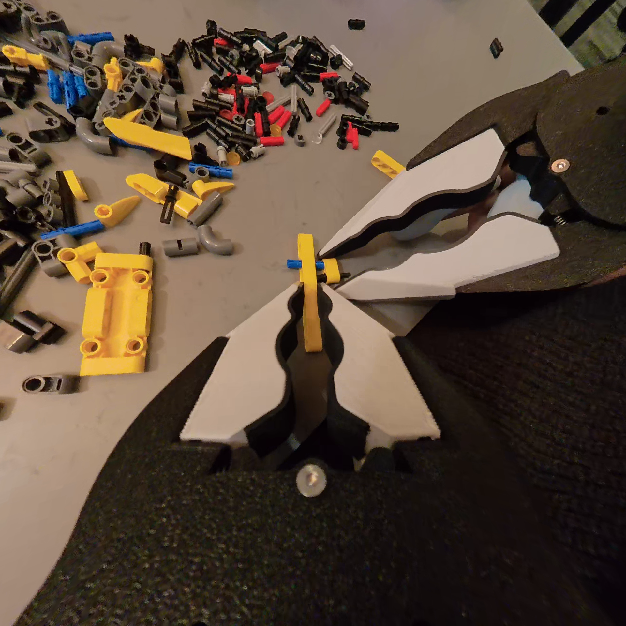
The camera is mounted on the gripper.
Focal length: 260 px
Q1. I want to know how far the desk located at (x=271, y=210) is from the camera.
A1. 16.4 cm, roughly.

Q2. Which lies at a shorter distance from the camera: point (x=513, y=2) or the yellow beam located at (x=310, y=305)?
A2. The yellow beam located at (x=310, y=305) is nearer.

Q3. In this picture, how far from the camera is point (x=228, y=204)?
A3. I'd say 15.6 cm.

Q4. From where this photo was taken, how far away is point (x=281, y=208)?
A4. Close to 16.6 cm.

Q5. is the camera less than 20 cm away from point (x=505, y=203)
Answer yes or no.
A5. Yes

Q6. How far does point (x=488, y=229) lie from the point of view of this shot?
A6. 11.9 cm, roughly.

